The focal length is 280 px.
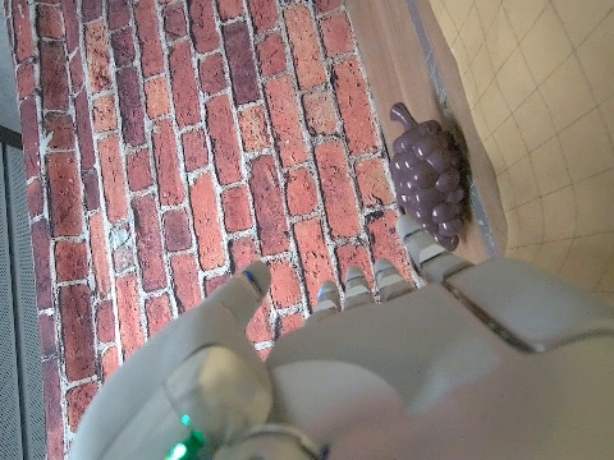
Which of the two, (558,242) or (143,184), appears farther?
(143,184)

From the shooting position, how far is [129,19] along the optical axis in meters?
0.69

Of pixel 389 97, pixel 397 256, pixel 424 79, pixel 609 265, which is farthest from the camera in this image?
pixel 397 256

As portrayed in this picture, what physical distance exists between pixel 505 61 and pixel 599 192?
0.284ft

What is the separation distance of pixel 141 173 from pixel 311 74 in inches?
16.24

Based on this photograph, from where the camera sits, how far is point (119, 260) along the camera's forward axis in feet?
2.02

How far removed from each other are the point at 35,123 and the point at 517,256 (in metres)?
0.96

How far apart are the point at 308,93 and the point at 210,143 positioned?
225 mm

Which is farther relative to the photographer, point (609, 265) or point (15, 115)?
point (15, 115)

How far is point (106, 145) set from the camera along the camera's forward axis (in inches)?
25.95

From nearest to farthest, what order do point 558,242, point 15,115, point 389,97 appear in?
point 558,242
point 389,97
point 15,115

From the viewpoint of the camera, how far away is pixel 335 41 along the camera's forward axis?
58.5 cm

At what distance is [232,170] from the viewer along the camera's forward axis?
588 mm

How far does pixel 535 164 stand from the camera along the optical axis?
0.16 meters

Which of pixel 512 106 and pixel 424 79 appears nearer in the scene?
pixel 512 106

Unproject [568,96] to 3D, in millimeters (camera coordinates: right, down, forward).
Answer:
(119, -56, 129)

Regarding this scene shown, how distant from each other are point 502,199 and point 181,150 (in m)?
0.60

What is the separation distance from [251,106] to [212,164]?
135mm

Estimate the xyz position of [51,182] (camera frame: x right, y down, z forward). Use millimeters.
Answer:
(-583, -100, 664)

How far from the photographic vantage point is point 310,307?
527mm

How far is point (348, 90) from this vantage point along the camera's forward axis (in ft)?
1.86

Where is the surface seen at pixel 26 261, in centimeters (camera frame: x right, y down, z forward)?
(-125.9, 13.0, 129.7)

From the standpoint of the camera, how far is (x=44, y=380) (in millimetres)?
594
